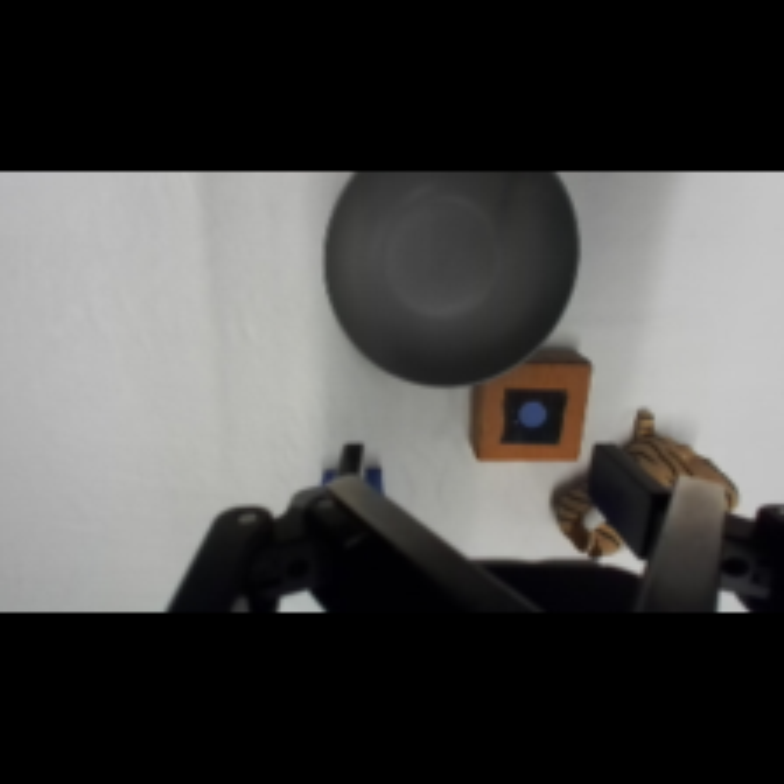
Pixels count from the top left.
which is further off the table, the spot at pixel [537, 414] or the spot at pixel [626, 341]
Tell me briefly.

It's the spot at pixel [537, 414].

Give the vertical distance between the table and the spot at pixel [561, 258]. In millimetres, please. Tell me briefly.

It's 49mm up.

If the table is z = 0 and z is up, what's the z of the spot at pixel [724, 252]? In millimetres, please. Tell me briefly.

It's 0mm up.

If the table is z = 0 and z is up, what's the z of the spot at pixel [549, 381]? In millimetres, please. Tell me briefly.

It's 37mm up.

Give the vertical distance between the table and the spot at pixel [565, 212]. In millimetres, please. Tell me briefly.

Its height is 53mm.

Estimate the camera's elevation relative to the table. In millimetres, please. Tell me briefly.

The camera is at 376mm.

